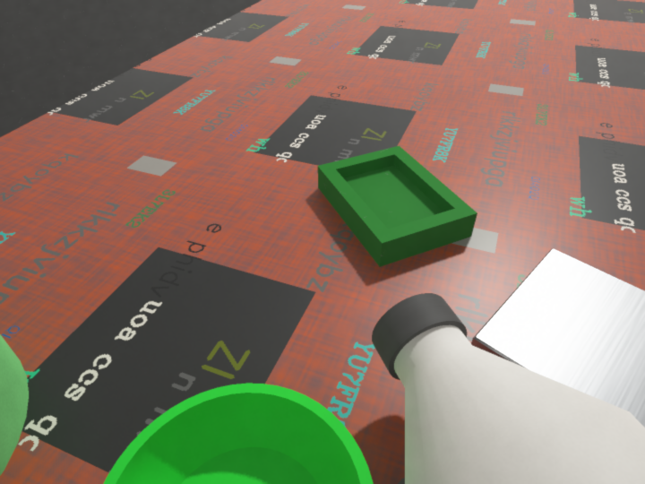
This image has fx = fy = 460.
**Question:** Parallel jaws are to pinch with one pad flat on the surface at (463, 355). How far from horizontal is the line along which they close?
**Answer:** 61°.

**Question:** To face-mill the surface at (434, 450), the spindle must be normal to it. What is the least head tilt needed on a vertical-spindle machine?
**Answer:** 58°.

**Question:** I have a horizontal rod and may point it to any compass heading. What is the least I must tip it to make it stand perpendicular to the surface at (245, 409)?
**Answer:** 19°.

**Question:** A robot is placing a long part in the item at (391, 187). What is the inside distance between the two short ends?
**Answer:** 6.3 cm.

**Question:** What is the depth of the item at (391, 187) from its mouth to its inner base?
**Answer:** 0.8 cm.

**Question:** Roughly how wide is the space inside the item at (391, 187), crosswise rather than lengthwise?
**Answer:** 4.1 cm.

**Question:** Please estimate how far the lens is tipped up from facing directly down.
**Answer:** 49°.

